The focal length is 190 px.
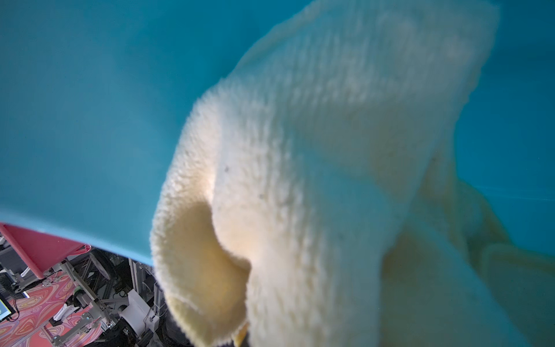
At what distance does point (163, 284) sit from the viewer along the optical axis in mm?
70

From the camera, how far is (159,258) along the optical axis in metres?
0.07

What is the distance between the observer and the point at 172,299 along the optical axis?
2.76 inches

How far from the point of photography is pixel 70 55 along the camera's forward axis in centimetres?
6.3
